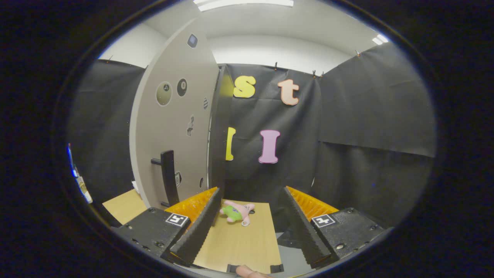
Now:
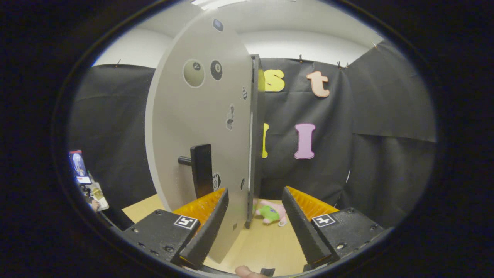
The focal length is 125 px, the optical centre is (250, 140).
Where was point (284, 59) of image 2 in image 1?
[259, 66]
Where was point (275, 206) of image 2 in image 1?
[238, 206]
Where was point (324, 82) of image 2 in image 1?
[294, 91]
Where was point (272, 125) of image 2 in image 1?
[238, 130]
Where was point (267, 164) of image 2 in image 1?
[231, 167]
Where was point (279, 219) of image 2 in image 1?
[242, 219]
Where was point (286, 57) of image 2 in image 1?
[262, 64]
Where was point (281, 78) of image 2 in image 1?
[253, 84]
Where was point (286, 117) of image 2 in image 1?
[252, 123]
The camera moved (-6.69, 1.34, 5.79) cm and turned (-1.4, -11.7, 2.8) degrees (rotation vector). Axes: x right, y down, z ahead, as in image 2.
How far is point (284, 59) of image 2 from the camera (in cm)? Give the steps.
In image 1: (259, 66)
Lens distortion: too large to triangulate
Estimated depth: about 86.3 cm
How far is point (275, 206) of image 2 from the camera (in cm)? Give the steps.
In image 1: (238, 206)
Lens distortion: too large to triangulate
Estimated depth: about 61.5 cm
